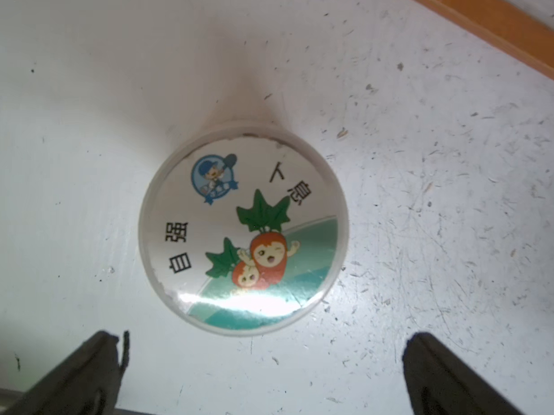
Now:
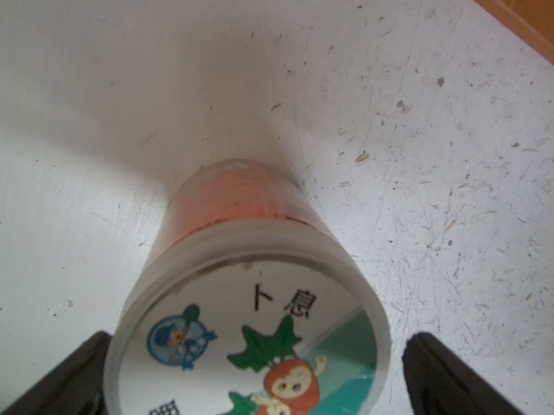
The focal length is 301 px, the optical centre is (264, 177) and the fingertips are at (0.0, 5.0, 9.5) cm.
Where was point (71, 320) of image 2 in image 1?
[113, 284]
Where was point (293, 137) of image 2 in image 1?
[284, 120]
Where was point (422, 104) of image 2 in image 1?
[387, 86]
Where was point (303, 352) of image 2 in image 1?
[286, 232]
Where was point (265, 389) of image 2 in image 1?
[249, 249]
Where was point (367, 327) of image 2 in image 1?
[334, 233]
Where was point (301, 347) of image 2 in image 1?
[286, 227]
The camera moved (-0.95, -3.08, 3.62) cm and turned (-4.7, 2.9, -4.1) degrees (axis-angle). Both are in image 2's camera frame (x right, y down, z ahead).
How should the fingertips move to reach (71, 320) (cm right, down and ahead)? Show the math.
In image 1: (113, 284)
Lens distortion: small
With the camera's turn undone = (113, 284) rotated by (4.7, -2.9, 4.1) degrees = (91, 248)
Disparity in y = 248 - 320 = -72 px
Pixels from centre = 248 - 177 = 71 px
Depth = (focal length * move down - pixels from centre * move ahead) / disparity = (301 * (-3.08) - 71 * 3.62) / (-72) = (-927.08 - 257.02) / (-72) = -1184.1 / (-72) = 16.4 cm
Right of the camera ≈ -10.5 cm
Down from the camera ≈ 7.3 cm
From the fingertips = (right, down, depth) - fingertips = (-10.5, 7.3, 16.4) - (0.0, 5.0, 9.5) = (-10.5, 2.3, 6.9) cm
Is that point where the fingertips would close? no
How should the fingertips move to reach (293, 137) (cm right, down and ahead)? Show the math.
In image 1: (284, 120)
Lens distortion: small
With the camera's turn undone = (284, 120) rotated by (4.7, -2.9, 4.1) degrees = (274, 95)
Disparity in y = 95 - 137 = -42 px
Pixels from centre = 95 - 177 = -82 px
Depth = (focal length * move down - pixels from centre * move ahead) / disparity = (301 * (-3.08) - (-82) * 3.62) / (-42) = (-927.08 - (-296.84)) / (-42) = -630.24 / (-42) = 15.0 cm
Right of the camera = (x - centre x) * depth / focal length = (293 - 264) * 15.0 / 301 = 1.4 cm
Down from the camera = (y - centre y) * depth / focal length = (137 - 177) * 15.0 / 301 = -2.0 cm
From the fingertips = (right, down, depth) - fingertips = (1.4, -2.0, 15.0) - (0.0, 5.0, 9.5) = (1.4, -7.0, 5.5) cm
Is that point where the fingertips would close? no
